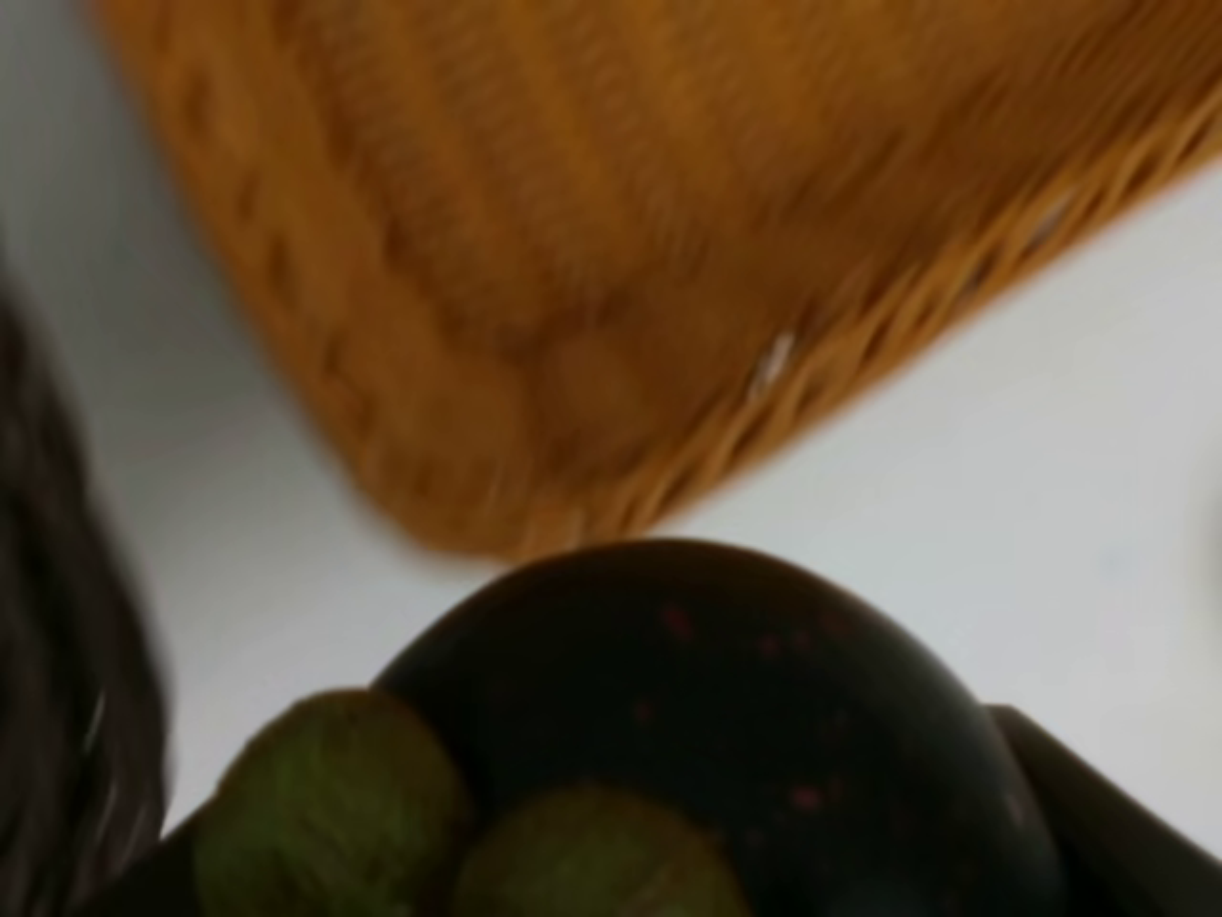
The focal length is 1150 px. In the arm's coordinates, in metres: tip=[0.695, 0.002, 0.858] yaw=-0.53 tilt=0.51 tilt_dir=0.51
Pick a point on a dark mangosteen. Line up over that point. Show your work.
Dark mangosteen: pixel (737, 717)
Where the gripper would land: (652, 747)
Error right in the picture ≈ -0.007 m (measured parallel to the ground, though from here the point appears right of the landing spot)
Error up in the picture ≈ 0.011 m
Picture right, in the arm's axes = (cos(yaw), sin(yaw)) = (cos(-0.53), sin(-0.53)) = (0.863, -0.506)
Picture up, in the arm's axes = (-sin(yaw), cos(yaw)) = (0.506, 0.863)
Move = error right × picture right + error up × picture up = -0.007 × (0.863, -0.506) + 0.011 × (0.506, 0.863) = (0.000, 0.013) m
Goal = tip + move = (0.695, 0.002) + (0.000, 0.013) = (0.695, 0.015) m
Distance to move = √(0.000² + 0.013²) = 0.013 m
Lined up before moving (within 0.02 m)? 0.013 < 0.02, so yes
